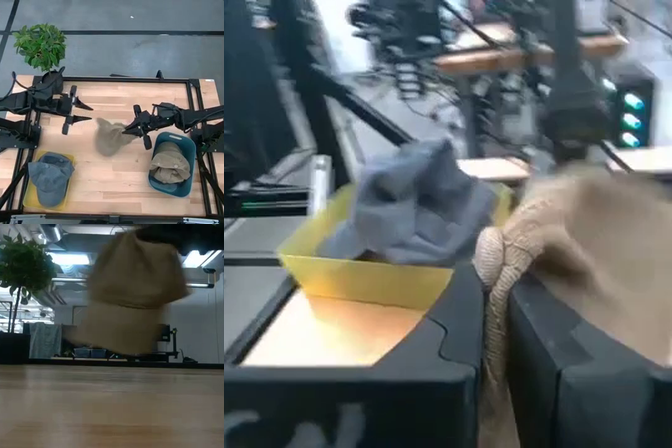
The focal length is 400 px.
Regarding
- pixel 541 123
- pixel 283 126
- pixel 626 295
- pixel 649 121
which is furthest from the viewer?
pixel 283 126

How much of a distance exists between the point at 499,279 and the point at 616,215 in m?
0.049

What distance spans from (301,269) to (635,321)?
425 mm

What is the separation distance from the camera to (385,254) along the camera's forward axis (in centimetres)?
40.5

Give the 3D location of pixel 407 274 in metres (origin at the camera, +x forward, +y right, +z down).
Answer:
(0.425, -0.042, 0.053)

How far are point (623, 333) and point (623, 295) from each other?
0.011 metres

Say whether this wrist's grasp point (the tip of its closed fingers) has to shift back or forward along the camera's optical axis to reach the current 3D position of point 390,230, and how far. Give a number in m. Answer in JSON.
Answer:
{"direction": "forward", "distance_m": 0.290}

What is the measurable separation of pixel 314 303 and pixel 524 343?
47.3 centimetres

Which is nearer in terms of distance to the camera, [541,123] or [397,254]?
[397,254]

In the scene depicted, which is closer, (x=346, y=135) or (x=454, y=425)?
(x=454, y=425)

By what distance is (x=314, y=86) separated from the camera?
566 mm

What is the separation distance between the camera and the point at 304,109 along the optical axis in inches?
23.02

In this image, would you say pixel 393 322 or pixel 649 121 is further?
pixel 649 121

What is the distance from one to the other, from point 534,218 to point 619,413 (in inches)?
2.47

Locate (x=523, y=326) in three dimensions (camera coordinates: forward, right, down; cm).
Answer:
(7.9, 1.5, 2.0)

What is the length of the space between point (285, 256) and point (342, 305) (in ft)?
0.290

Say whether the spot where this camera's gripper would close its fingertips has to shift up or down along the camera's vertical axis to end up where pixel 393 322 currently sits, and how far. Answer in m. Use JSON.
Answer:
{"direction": "down", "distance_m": 0.092}

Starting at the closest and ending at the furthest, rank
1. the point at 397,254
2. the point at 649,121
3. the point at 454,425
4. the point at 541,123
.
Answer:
1. the point at 454,425
2. the point at 397,254
3. the point at 541,123
4. the point at 649,121

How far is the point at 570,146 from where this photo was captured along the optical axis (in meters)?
0.525

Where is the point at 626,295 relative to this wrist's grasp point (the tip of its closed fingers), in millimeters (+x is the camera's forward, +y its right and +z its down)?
(8, 40, 3)

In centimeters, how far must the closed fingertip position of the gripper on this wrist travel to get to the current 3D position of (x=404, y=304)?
36.4

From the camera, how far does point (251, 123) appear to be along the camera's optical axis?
111.48 inches

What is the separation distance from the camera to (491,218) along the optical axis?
0.483 m

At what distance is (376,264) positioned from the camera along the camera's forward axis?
43.2 cm

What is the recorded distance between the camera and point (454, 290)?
0.088 meters

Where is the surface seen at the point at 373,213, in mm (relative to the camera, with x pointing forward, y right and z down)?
(394, -72, -10)

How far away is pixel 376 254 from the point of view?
43.0 centimetres
